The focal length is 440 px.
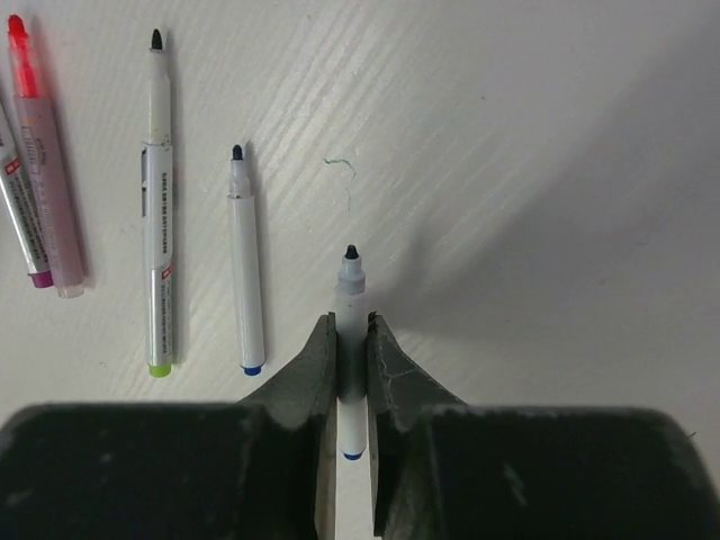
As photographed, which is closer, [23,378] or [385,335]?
[385,335]

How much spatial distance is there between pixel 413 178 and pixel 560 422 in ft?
0.345

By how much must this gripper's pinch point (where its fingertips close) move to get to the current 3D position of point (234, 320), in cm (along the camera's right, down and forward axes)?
(-4.8, 0.2, 2.3)

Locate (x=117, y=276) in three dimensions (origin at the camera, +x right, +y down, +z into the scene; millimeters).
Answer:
(-102, 2, 183)

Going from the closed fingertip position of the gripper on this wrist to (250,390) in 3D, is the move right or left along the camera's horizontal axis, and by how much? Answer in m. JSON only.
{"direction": "left", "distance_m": 0.044}

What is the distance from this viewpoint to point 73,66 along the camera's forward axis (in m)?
0.151

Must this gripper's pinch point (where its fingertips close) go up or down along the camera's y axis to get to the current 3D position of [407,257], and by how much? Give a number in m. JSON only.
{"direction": "up", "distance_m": 0.021}

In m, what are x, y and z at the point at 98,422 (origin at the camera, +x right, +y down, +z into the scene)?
(-0.020, 0.012, 0.034)

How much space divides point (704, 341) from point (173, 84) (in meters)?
0.180

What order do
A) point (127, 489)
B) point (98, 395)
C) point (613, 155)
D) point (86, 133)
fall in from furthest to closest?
point (98, 395)
point (86, 133)
point (613, 155)
point (127, 489)

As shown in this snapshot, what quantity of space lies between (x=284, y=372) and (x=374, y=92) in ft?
0.269

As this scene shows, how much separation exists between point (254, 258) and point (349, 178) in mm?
45

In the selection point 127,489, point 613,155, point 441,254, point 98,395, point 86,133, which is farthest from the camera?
point 98,395

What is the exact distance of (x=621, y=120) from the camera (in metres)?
0.110

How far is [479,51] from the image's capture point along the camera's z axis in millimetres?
114

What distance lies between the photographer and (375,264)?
0.146m

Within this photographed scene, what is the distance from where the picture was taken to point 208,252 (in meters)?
0.164

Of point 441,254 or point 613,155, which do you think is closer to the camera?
point 613,155

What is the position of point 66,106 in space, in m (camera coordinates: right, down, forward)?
(-0.107, -0.060, 0.159)

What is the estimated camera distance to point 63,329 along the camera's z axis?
0.680ft

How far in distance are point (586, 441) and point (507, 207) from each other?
4.00 inches

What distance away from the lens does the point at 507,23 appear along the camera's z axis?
11.0cm

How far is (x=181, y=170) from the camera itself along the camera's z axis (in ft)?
0.506

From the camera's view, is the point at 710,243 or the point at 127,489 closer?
the point at 127,489

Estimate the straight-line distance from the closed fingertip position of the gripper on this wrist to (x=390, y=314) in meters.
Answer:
0.013

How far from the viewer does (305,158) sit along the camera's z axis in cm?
13.9
